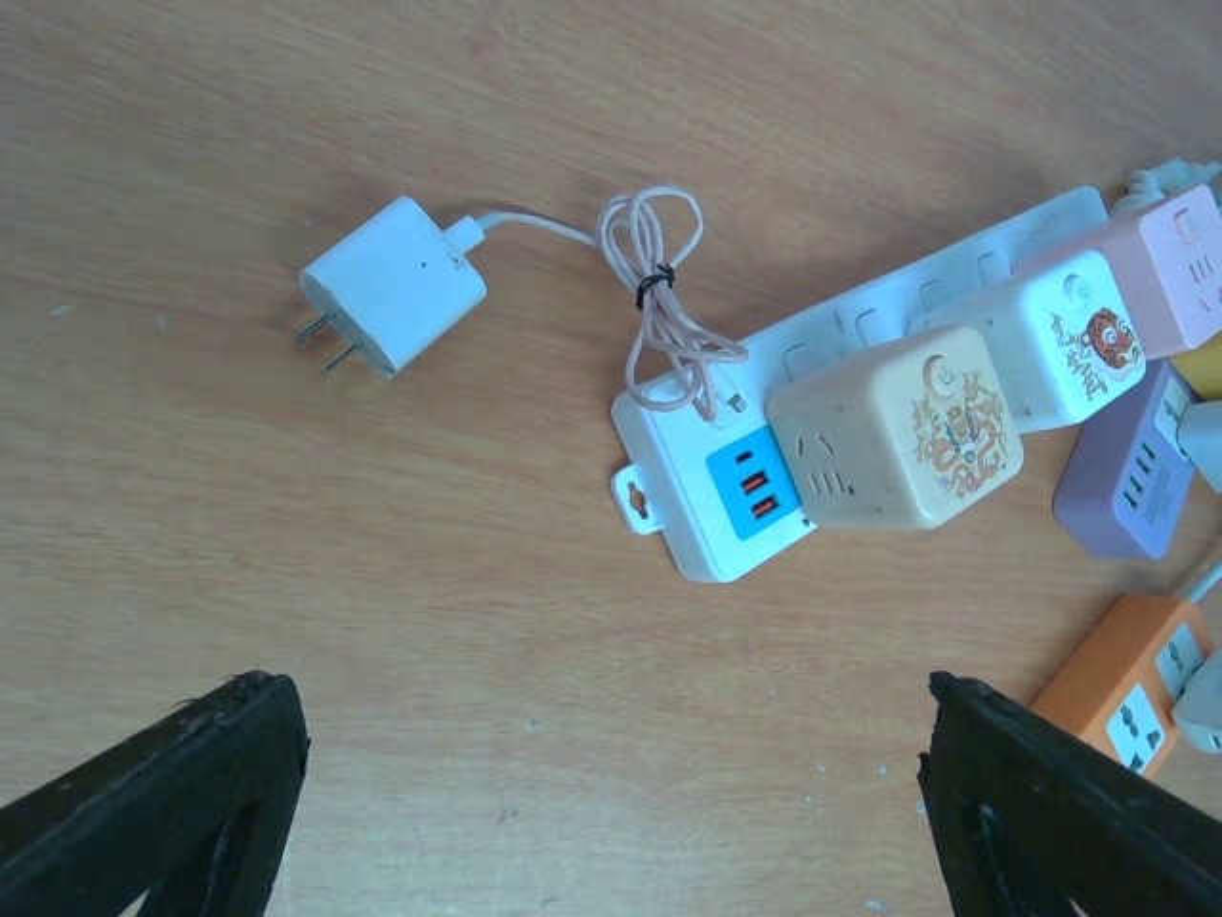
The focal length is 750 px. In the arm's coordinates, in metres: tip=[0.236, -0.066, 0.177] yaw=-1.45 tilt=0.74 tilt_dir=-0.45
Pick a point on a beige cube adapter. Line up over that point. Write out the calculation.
Beige cube adapter: pixel (898, 438)
Spot straight below the gripper: (385, 623)
Error right in the image ≈ 0.137 m
Error up in the image ≈ 0.060 m
Image right, in the arm's axes = (cos(yaw), sin(yaw)) = (cos(-1.45), sin(-1.45)) = (0.121, -0.993)
Image up, in the arm's axes = (-sin(yaw), cos(yaw)) = (0.993, 0.121)
Move = error right × image right + error up × image up = 0.137 × (0.121, -0.993) + 0.060 × (0.993, 0.121) = (0.076, -0.129) m
Target = tip + move = (0.236, -0.066) + (0.076, -0.129) = (0.312, -0.195) m
Distance to move = √(0.076² + (-0.129)²) = 0.150 m
Lined up already (within 0.02 m)? 0.150 ≥ 0.02, so no
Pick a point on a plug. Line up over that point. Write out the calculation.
Plug: pixel (392, 287)
Spot straight below the gripper: (385, 623)
Error right in the image ≈ -0.008 m
Error up in the image ≈ 0.106 m
Image right, in the arm's axes = (cos(yaw), sin(yaw)) = (cos(-1.45), sin(-1.45)) = (0.121, -0.993)
Image up, in the arm's axes = (-sin(yaw), cos(yaw)) = (0.993, 0.121)
Move = error right × image right + error up × image up = -0.008 × (0.121, -0.993) + 0.106 × (0.993, 0.121) = (0.104, 0.021) m
Target = tip + move = (0.236, -0.066) + (0.104, 0.021) = (0.340, -0.045) m
Distance to move = √(0.104² + 0.021²) = 0.106 m
Lined up already (within 0.02 m)? 0.106 ≥ 0.02, so no
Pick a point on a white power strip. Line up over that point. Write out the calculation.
White power strip: pixel (676, 491)
Spot straight below the gripper: (385, 623)
Error right in the image ≈ 0.094 m
Error up in the image ≈ 0.046 m
Image right, in the arm's axes = (cos(yaw), sin(yaw)) = (cos(-1.45), sin(-1.45)) = (0.121, -0.993)
Image up, in the arm's axes = (-sin(yaw), cos(yaw)) = (0.993, 0.121)
Move = error right × image right + error up × image up = 0.094 × (0.121, -0.993) + 0.046 × (0.993, 0.121) = (0.057, -0.088) m
Target = tip + move = (0.236, -0.066) + (0.057, -0.088) = (0.293, -0.154) m
Distance to move = √(0.057² + (-0.088)²) = 0.105 m
Lined up already (within 0.02 m)? 0.105 ≥ 0.02, so no
